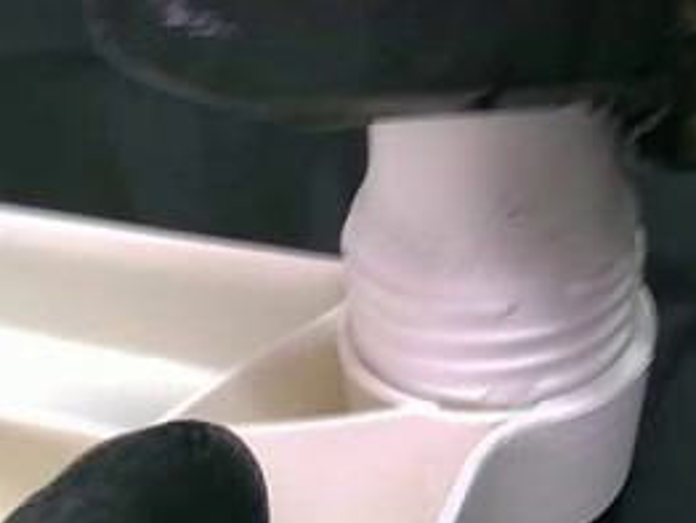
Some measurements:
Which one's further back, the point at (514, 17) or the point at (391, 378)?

point at (391, 378)

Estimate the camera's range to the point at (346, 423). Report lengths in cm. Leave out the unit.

18.0

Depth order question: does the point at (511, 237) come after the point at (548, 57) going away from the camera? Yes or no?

yes

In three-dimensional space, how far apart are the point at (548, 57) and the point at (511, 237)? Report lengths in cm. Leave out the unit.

6.2

